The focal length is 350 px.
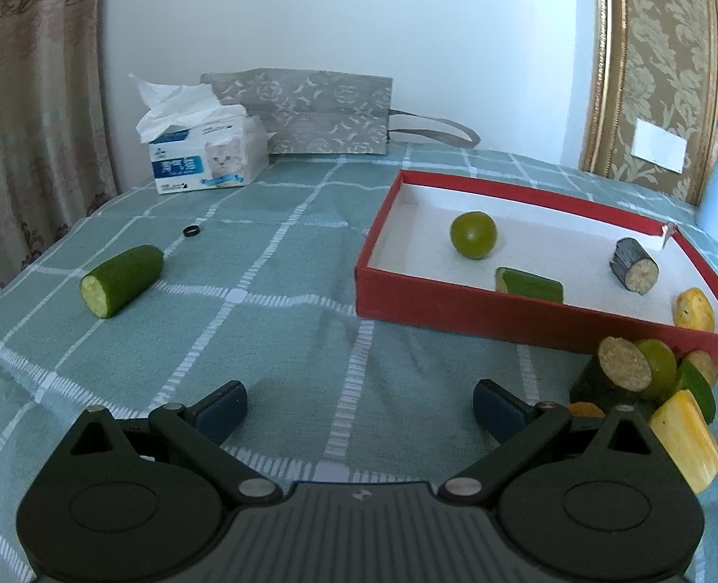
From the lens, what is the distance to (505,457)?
67 millimetres

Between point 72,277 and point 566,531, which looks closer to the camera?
point 566,531

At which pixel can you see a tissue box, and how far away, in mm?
(207, 148), 356 mm

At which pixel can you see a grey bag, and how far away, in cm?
(313, 112), 45.5 cm

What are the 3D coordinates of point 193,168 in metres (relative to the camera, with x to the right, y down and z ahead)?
(-0.198, -0.148, 0.370)

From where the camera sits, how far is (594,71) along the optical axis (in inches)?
19.32

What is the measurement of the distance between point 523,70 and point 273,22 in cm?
57.0

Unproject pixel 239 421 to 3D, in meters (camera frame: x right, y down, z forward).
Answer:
(-0.049, 0.053, 0.132)

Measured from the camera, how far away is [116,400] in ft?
0.474

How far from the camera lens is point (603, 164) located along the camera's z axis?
1.950 feet

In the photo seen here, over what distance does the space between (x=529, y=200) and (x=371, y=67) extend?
549mm

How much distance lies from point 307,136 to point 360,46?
1.208 feet

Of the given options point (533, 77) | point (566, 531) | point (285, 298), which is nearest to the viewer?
point (566, 531)

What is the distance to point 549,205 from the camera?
310mm

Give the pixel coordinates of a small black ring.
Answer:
[192, 231]

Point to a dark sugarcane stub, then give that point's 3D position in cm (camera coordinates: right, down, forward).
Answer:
[635,265], at (22.1, -2.2, 21.8)

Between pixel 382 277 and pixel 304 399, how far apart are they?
7.3 centimetres

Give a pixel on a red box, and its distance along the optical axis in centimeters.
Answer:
(459, 311), 18.1 centimeters

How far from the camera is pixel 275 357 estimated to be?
17.7 centimetres

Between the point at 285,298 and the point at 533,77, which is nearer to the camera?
the point at 285,298

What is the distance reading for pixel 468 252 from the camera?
24.5cm

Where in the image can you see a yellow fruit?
[692,307]

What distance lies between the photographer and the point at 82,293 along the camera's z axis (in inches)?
7.49
